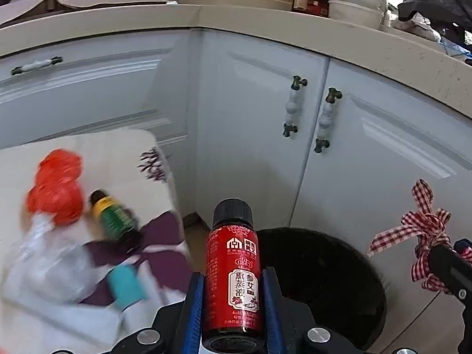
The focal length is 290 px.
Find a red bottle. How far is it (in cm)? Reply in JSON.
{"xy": [232, 326], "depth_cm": 9.4}
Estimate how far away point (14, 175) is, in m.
0.276
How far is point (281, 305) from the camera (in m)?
0.094
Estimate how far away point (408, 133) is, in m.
0.354
